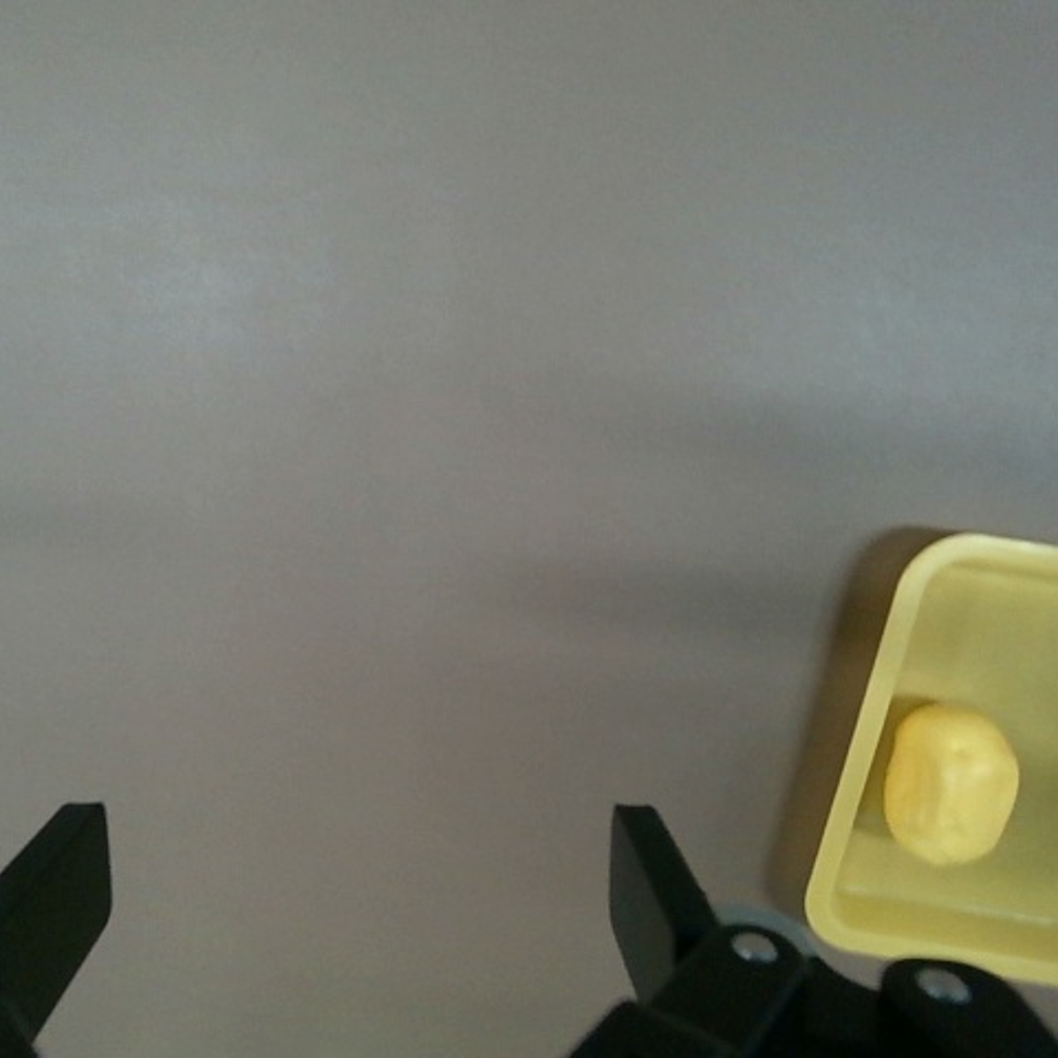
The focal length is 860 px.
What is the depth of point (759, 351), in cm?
45.4
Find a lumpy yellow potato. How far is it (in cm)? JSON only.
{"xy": [953, 770], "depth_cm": 45.8}
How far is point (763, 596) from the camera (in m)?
0.48
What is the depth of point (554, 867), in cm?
53.0
